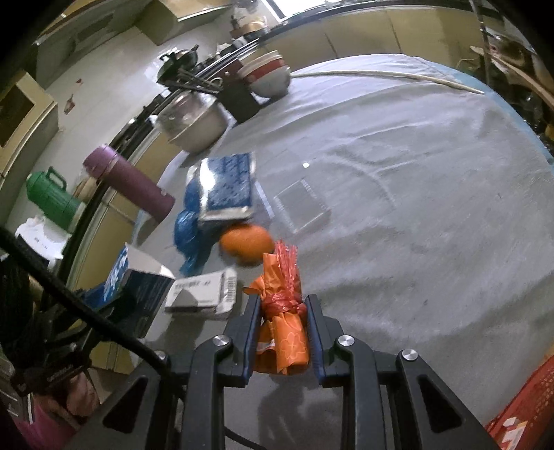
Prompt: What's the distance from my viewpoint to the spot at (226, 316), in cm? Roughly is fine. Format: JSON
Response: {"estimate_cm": 20}

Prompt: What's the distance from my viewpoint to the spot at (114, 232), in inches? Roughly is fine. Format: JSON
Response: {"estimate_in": 21}

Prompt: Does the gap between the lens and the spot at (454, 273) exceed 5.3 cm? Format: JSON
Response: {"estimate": true}

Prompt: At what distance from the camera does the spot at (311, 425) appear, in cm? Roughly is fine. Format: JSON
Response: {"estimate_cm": 11}

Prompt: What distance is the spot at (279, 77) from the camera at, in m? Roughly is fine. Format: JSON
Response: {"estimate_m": 0.37}

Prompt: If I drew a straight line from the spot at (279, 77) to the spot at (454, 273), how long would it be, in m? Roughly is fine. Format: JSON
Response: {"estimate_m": 0.49}

